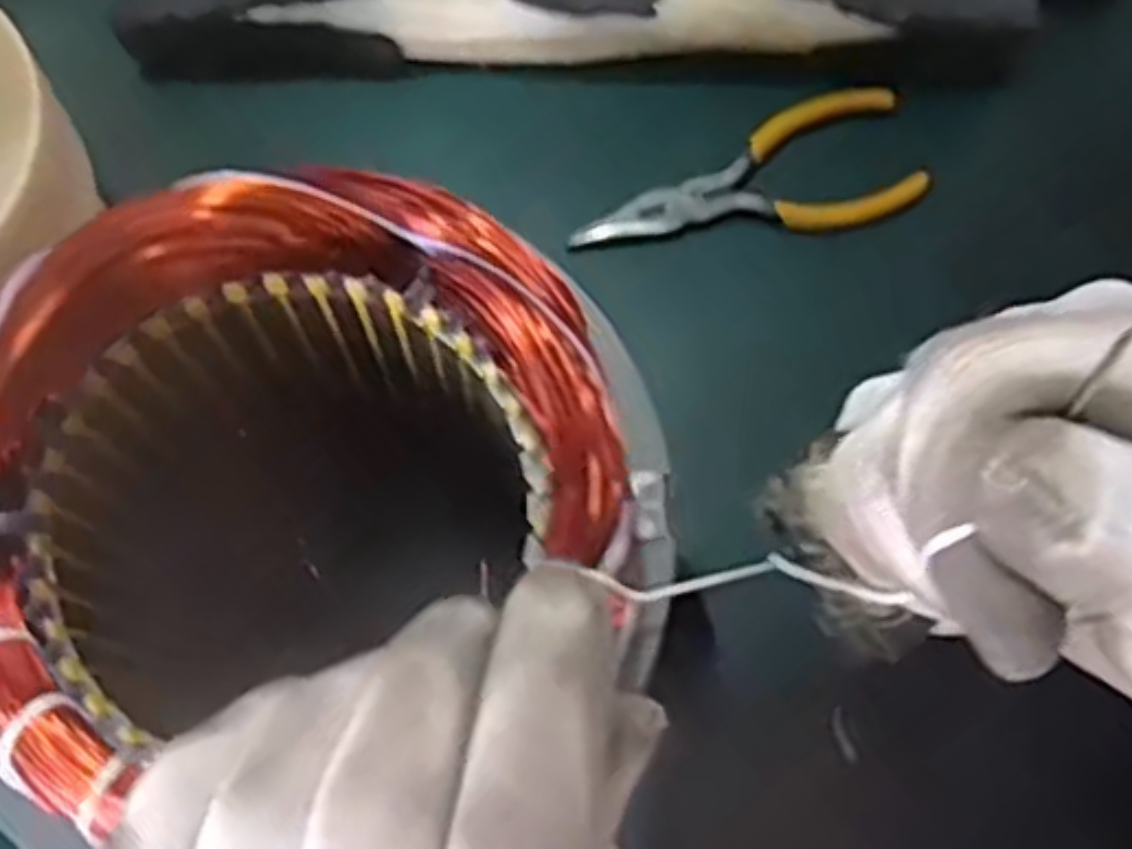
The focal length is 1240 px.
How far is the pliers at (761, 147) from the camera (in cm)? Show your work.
Opposite edges: (569, 246), (930, 175)
Actual span across the line of sight ≈ 12.8 cm
Apparent span = √((930 - 569)² + (246 - 175)²) = 368 px
Depth = focal length × actual span / apparent span = 1240 × 12.8 / 368 = 43.1 cm
